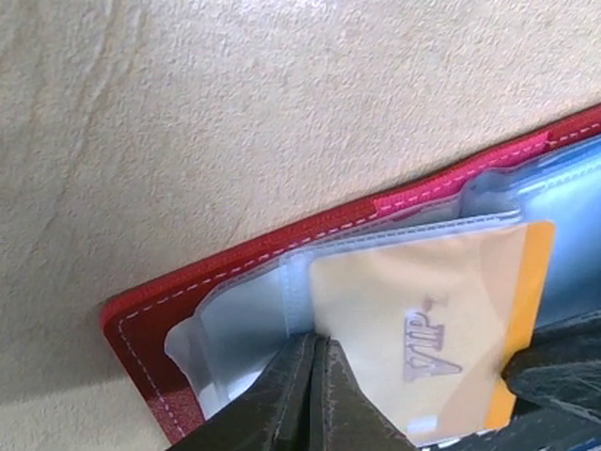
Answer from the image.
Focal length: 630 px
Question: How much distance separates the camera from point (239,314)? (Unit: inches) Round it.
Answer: About 5in.

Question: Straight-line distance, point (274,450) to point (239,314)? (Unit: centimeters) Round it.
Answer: Estimated: 5cm.

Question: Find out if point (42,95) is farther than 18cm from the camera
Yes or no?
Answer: No

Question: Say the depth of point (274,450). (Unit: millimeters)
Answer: Roughly 80mm.

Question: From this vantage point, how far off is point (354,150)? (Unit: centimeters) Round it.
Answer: 12cm or so.

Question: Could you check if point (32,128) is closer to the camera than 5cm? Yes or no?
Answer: No

